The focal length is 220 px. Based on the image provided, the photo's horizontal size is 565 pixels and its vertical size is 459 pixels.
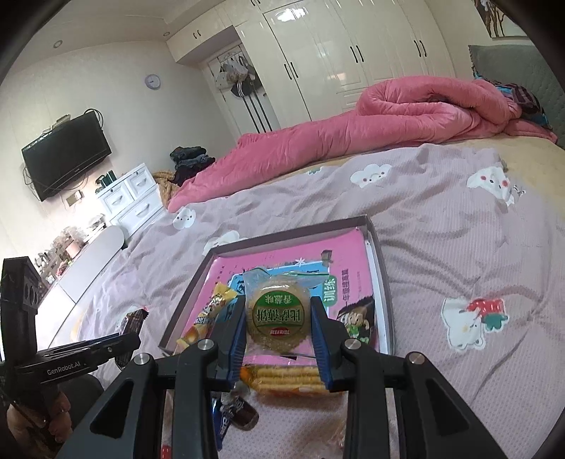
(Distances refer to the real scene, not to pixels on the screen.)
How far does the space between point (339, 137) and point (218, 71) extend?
3.181 meters

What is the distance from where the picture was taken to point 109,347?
0.455 feet

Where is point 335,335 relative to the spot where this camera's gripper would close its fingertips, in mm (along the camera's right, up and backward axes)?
(22, 0, 48)

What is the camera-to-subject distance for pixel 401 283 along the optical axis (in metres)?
0.233

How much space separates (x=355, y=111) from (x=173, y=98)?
8.002 ft

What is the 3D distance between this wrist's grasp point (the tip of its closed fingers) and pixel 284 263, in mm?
221

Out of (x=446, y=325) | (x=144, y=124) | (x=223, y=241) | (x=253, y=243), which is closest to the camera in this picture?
(x=446, y=325)

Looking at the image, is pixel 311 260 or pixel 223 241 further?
pixel 223 241

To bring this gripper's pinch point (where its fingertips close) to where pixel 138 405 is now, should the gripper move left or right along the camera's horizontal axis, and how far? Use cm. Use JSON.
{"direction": "left", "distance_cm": 4.3}

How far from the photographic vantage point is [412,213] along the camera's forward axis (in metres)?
0.288

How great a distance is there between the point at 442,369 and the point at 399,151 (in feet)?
1.536

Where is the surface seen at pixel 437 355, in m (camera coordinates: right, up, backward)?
(0.150, -0.103, -0.146)

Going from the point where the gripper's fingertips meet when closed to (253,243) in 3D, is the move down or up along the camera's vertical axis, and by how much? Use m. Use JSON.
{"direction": "up", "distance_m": 0.042}

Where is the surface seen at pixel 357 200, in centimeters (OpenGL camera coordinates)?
(14.4, 8.8, -38.2)

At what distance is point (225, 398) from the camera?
17.9 cm

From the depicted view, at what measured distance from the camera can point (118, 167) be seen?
147.0 cm

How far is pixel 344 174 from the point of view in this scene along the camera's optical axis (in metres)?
0.469

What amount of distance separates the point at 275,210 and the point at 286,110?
2366 mm

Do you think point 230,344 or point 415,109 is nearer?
point 230,344

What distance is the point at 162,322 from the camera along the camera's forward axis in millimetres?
335

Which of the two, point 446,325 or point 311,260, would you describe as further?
point 311,260

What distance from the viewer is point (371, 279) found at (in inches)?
10.07

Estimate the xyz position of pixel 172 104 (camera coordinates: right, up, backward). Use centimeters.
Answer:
(-134.2, 178.1, -202.8)

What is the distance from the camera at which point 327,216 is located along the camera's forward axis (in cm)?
38.9

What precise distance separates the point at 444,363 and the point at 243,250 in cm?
36.6

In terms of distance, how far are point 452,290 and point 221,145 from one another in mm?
3359

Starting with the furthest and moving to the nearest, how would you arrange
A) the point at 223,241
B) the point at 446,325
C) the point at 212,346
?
the point at 223,241 → the point at 446,325 → the point at 212,346
